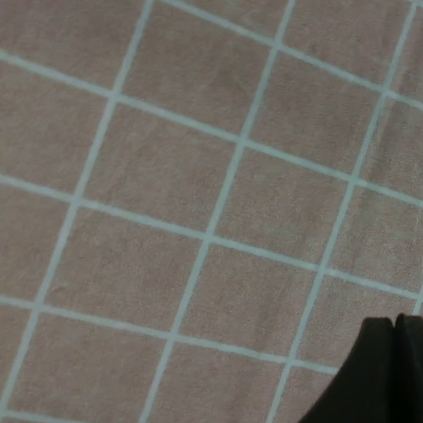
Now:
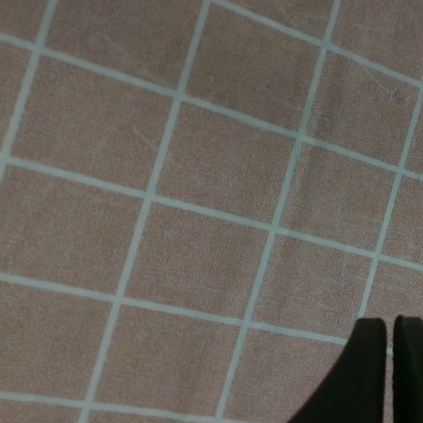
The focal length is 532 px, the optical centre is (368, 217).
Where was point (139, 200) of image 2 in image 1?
[233, 144]
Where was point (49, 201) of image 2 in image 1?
[152, 139]
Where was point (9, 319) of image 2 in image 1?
[112, 247]
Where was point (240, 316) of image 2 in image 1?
[317, 262]
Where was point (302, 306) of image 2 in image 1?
[376, 257]
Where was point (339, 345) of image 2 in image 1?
[409, 298]
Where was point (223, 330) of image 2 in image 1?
[300, 274]
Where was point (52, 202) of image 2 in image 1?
[155, 140]
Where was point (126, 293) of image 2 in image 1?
[215, 233]
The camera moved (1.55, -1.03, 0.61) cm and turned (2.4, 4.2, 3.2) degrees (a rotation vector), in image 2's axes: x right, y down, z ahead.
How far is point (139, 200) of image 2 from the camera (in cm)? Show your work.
Same point in image 1: (233, 144)
Lens distortion: small
Corrected for the turn = (233, 144) rotated by (-2.4, -4.2, -3.2) degrees = (188, 174)
Parallax in x = 188 - 139 = 49 px
Pixels from centre = 188 - 368 = -180 px
Depth = (focal length * move right - pixels from centre * move ahead) / parallax = (532 * 1.55 - (-180) * 0.61) / 49 = (824.6 - (-109.8)) / 49 = 934.4 / 49 = 19.1 cm
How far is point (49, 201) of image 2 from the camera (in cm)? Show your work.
Same point in image 1: (152, 139)
Lens distortion: small
Corrected for the turn = (152, 139) rotated by (-2.4, -4.2, -3.2) degrees = (103, 173)
Parallax in x = 103 - 49 = 54 px
Pixels from centre = 103 - 368 = -265 px
Depth = (focal length * move right - pixels from centre * move ahead) / parallax = (532 * 1.55 - (-265) * 0.61) / 54 = (824.6 - (-161.65)) / 54 = 986.25 / 54 = 18.3 cm
